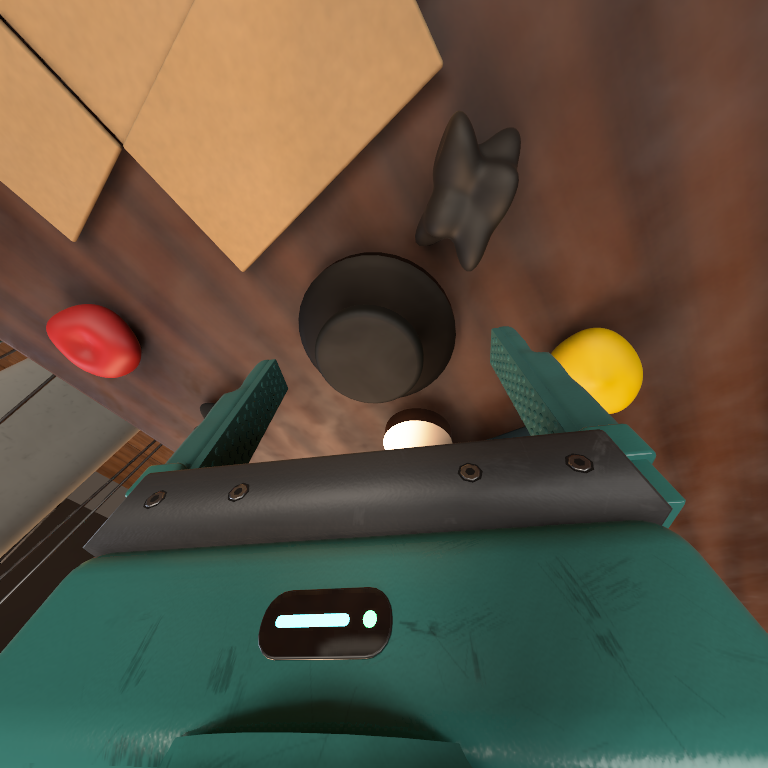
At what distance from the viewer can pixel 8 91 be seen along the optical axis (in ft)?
0.474

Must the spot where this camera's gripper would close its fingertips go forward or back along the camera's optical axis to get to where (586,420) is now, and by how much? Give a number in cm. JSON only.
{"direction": "back", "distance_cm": 7.2}

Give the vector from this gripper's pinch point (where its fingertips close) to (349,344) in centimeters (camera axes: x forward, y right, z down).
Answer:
(1.7, -1.9, -1.1)

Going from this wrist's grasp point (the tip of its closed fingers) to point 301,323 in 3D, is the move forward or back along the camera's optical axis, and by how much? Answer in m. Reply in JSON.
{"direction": "forward", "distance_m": 0.047}

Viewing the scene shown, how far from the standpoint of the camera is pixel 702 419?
0.216 m

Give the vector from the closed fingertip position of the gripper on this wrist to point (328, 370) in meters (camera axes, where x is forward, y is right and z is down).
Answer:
(0.031, -0.034, 0.004)

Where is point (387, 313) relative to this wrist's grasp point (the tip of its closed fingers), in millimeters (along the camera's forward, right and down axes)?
(6, 3, -26)

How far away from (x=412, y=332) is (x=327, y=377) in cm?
6.3

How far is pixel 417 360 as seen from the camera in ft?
0.558

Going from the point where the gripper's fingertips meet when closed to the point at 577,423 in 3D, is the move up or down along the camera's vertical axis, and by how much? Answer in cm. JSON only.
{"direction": "down", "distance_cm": 2.3}

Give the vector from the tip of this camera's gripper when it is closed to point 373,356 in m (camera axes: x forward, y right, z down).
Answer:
(0.020, -0.005, -0.004)

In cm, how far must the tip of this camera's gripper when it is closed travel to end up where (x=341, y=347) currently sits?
3.2

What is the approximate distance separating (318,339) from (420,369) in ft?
0.209

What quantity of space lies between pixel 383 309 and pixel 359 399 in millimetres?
64

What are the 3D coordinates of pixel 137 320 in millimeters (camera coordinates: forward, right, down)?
(227, -195, -50)

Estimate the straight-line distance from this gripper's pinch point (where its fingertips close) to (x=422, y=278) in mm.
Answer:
59

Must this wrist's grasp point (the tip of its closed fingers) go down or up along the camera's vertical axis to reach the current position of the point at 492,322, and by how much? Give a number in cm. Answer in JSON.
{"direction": "up", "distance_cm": 2.9}

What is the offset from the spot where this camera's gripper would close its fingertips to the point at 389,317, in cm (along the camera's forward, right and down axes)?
(0.5, 0.4, -2.4)

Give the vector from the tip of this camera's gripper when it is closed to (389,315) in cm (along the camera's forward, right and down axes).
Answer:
(0.6, 0.4, -2.5)

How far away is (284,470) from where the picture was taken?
6.7cm
